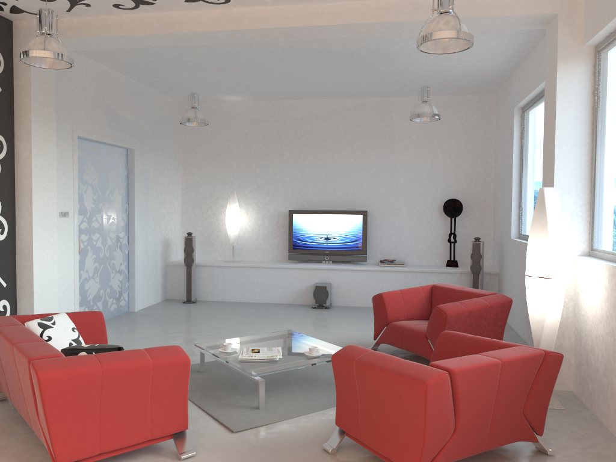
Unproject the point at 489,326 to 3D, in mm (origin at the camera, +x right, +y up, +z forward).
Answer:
(1804, -945, 5289)

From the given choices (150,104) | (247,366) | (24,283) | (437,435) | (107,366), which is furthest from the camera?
(150,104)

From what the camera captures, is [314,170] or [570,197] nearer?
[570,197]

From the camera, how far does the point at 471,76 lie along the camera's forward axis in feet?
24.9

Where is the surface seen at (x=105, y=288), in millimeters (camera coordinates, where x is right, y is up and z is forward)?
(-2846, -808, 7500)

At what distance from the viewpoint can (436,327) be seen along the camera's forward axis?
198 inches

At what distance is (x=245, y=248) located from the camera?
9.65 meters

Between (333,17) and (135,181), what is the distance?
4.39 meters

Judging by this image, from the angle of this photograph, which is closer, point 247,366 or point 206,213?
point 247,366

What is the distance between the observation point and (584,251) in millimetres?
4655

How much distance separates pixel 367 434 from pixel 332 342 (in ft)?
10.1

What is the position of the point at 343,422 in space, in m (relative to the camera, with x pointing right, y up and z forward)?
(0.23, -1.26, 3.51)

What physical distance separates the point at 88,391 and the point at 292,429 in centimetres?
148

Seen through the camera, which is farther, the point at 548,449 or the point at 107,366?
the point at 548,449

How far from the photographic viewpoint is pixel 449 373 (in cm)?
287

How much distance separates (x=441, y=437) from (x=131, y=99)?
22.3 feet

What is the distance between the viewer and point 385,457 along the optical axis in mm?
3171

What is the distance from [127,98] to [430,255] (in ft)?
17.8

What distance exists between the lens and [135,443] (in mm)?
3266

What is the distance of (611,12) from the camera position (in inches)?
156

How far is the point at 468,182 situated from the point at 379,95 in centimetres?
208

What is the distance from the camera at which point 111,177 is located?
7.61m

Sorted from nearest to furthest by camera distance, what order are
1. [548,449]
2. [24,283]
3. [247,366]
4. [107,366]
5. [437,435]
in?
[437,435] < [107,366] < [548,449] < [247,366] < [24,283]
